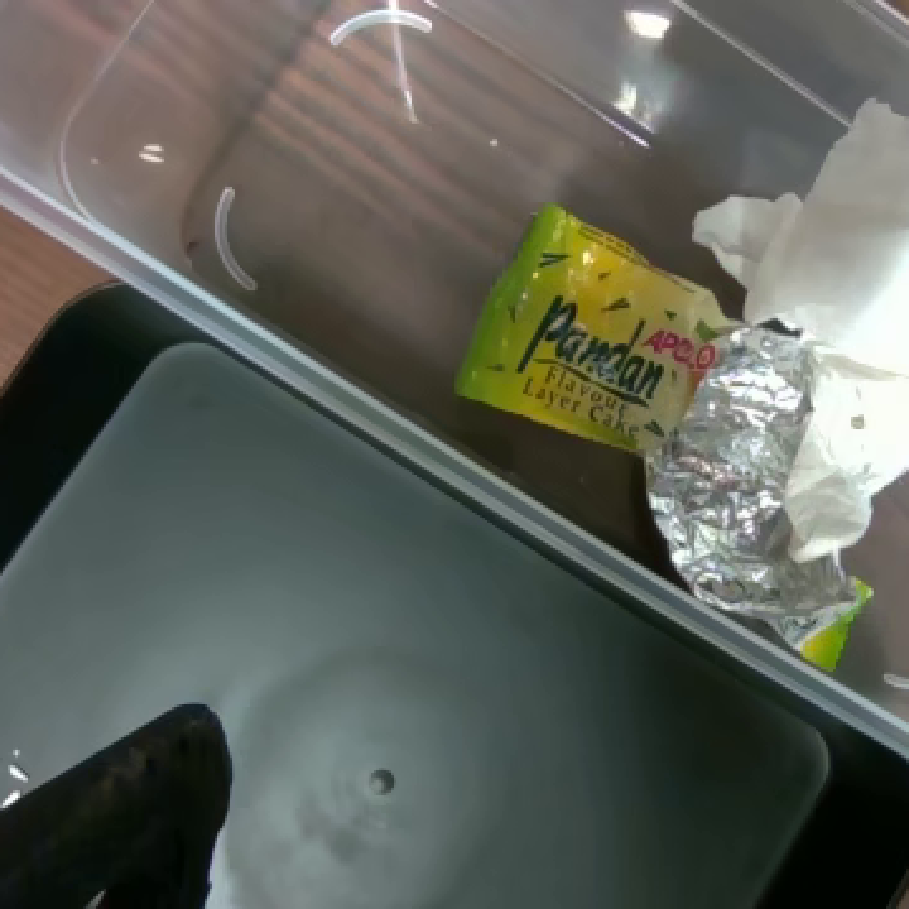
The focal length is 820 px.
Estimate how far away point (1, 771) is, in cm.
22.7
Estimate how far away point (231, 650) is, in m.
0.237
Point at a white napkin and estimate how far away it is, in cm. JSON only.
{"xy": [890, 263], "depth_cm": 20.0}
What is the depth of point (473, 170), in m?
0.252
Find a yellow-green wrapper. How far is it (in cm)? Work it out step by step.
Pixel: (592, 352)
Opposite edges: (494, 292), (689, 398)
Span in pixels = sqrt((689 - 494)**2 + (398 - 292)**2) = 222 px
Actual span ~ 6.4 cm
Depth = focal length * actual span / span in pixels = 820 * 6.4 / 222 = 23.6 cm
